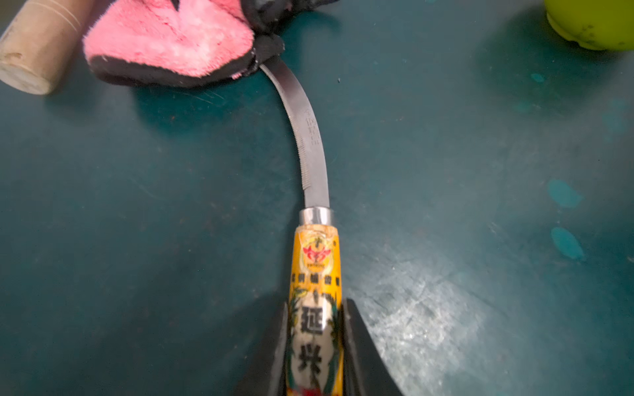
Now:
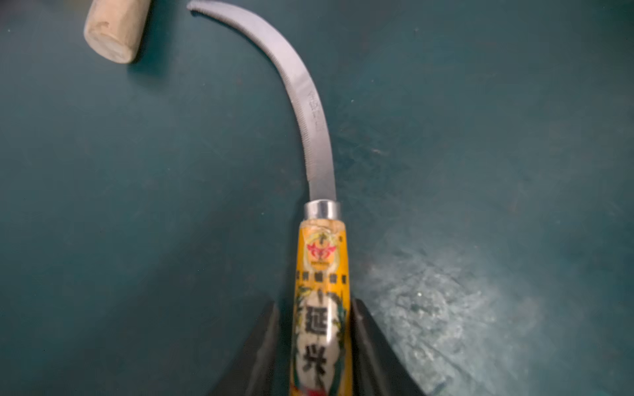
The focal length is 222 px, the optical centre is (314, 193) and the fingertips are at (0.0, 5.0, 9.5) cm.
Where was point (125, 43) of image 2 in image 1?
[42, 75]
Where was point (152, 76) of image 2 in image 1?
[73, 108]
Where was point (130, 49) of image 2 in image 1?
[48, 81]
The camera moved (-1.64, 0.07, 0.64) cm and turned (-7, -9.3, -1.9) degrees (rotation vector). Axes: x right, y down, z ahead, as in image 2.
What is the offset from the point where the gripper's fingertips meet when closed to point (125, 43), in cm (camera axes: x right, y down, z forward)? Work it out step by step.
Match in image 1: (42, 75)
Lens distortion: small
Without the rotation = (42, 75) rotated by (7, 9.3, 1.9) degrees = (107, 53)
Shift in x = 107 − 125 = -18 px
Pixels from centre = 107 − 314 = -207 px
Depth = (focal length × move right − pixels from centre × move ahead) ÷ shift = (222 × (-1.64) − (-207) × 0.64) ÷ (-18) = (-364.08 − (-132.48)) ÷ (-18) = -231.6 ÷ (-18) = 12.9 cm
Right of the camera ≈ -11.0 cm
Down from the camera ≈ -8.2 cm
Offset = (right, down, depth) − fingertips = (-11.0, -8.2, 12.9) − (0.0, 5.0, 9.5) = (-11.0, -13.2, 3.4) cm
If I closed now, would that point be between the fingertips? no
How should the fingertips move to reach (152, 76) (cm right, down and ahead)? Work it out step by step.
Match in image 1: (73, 108)
Lens distortion: small
Without the rotation = (73, 108) rotated by (7, 9.3, 1.9) degrees = (133, 83)
Shift in x = 133 − 152 = -19 px
Pixels from centre = 133 − 314 = -181 px
Depth = (focal length × move right − pixels from centre × move ahead) ÷ shift = (222 × (-1.64) − (-181) × 0.64) ÷ (-19) = (-364.08 − (-115.84)) ÷ (-19) = -248.24 ÷ (-19) = 13.1 cm
Right of the camera ≈ -9.6 cm
Down from the camera ≈ -6.5 cm
Offset = (right, down, depth) − fingertips = (-9.6, -6.5, 13.1) − (0.0, 5.0, 9.5) = (-9.6, -11.5, 3.6) cm
If I closed now, would that point be between the fingertips? no
